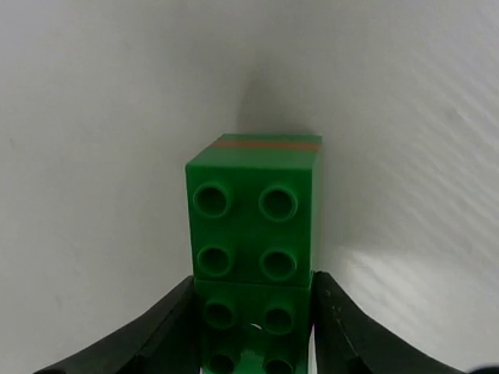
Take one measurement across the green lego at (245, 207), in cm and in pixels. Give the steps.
Actual size ≈ 3.0 cm
Edge pixels: (190, 205), (315, 211)
Apparent size = √((315 − 190)² + (211 − 205)²) = 125 px
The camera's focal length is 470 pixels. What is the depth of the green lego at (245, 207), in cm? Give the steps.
Depth = focal length × actual size ÷ apparent size = 470 × 3.0 ÷ 125 = 11.3 cm
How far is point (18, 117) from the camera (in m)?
0.174
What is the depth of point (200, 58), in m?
0.147
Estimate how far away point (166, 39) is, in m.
0.148
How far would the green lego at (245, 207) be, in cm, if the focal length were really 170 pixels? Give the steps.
Depth = focal length × actual size ÷ apparent size = 170 × 3.0 ÷ 125 = 4.1 cm
